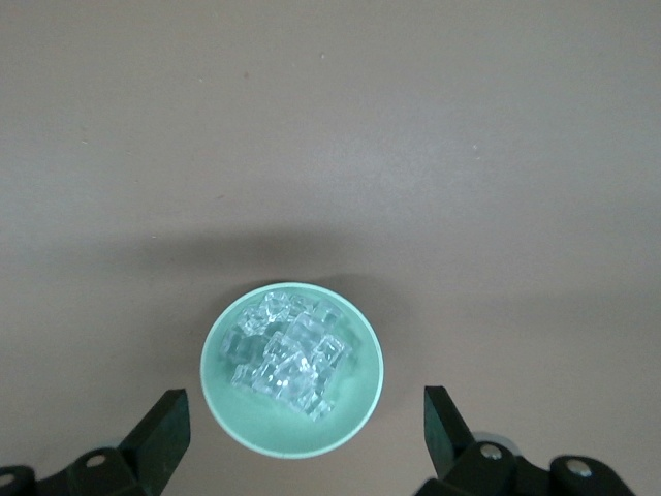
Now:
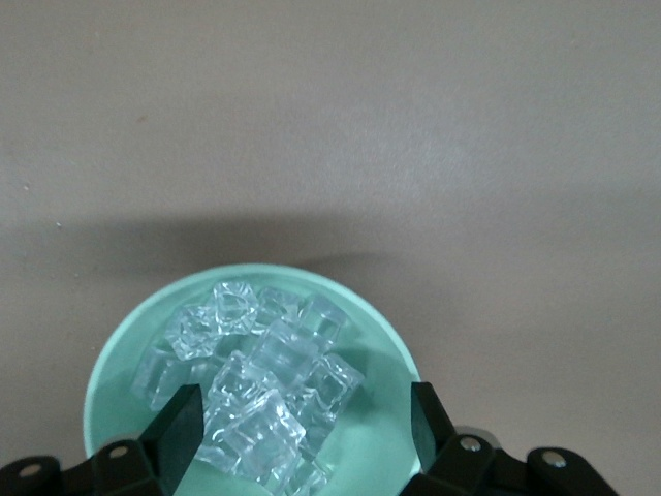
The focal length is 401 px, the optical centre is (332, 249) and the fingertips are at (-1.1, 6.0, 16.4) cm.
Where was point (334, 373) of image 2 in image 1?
[334, 344]
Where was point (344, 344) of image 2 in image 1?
[340, 327]
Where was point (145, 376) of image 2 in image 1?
[226, 346]
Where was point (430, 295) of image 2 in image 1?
[392, 300]
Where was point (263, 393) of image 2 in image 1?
[294, 353]
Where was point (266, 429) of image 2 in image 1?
[296, 372]
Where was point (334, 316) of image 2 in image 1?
[334, 311]
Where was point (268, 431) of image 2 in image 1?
[296, 373]
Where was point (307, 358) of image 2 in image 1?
[318, 334]
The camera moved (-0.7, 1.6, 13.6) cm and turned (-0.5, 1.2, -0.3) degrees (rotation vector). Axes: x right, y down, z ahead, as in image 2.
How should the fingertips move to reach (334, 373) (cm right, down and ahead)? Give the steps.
Same point in image 1: (334, 344)
Lens distortion: small
Without the rotation = (334, 344) rotated by (0.5, -1.2, 0.3) degrees = (325, 340)
Shift in y = 340 - 373 = -33 px
Pixels from centre = 340 - 249 = 91 px
Depth = (focal length * move down - pixels from centre * move ahead) / shift = (401 * 1.6 - 91 * 13.6) / (-33) = (641.6 - 1237.6) / (-33) = -596 / (-33) = 18.1 cm
Right of the camera = (x - centre x) * depth / focal length = (334 - 332) * 18.1 / 401 = 0.1 cm
Down from the camera = (y - centre y) * depth / focal length = (373 - 249) * 18.1 / 401 = 5.6 cm
From the fingertips = (right, down, depth) - fingertips = (0.1, 5.6, 18.1) - (-1.1, 6.0, 16.4) = (1.2, -0.4, 1.7) cm
Is that point where the fingertips would close? no
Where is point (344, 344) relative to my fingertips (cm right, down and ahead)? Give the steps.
Same point in image 1: (340, 327)
Lens distortion: small
Without the rotation = (340, 327) rotated by (0.5, -1.2, 0.3) degrees = (331, 323)
Shift in y = 323 - 344 = -21 px
Pixels from centre = 323 - 249 = 74 px
Depth = (focal length * move down - pixels from centre * move ahead) / shift = (401 * 1.6 - 74 * 13.6) / (-21) = (641.6 - 1006.4) / (-21) = -364.8 / (-21) = 17.4 cm
Right of the camera = (x - centre x) * depth / focal length = (344 - 332) * 17.4 / 401 = 0.5 cm
Down from the camera = (y - centre y) * depth / focal length = (344 - 249) * 17.4 / 401 = 4.1 cm
From the fingertips = (right, down, depth) - fingertips = (0.5, 4.1, 17.4) - (-1.1, 6.0, 16.4) = (1.6, -1.9, 1.0) cm
Is that point where the fingertips would close? maybe
